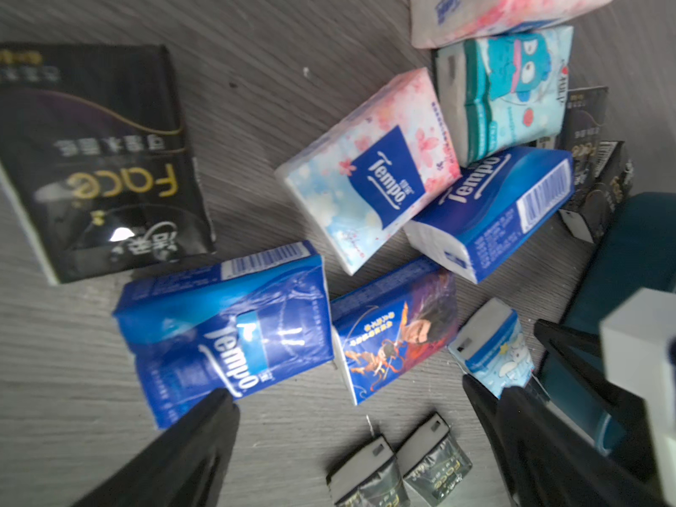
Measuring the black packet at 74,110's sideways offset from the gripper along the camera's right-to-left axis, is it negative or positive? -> positive
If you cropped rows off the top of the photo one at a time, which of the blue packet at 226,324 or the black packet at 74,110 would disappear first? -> the black packet
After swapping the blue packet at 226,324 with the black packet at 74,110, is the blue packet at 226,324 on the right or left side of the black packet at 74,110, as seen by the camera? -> left
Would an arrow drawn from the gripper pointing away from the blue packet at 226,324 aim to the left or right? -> right
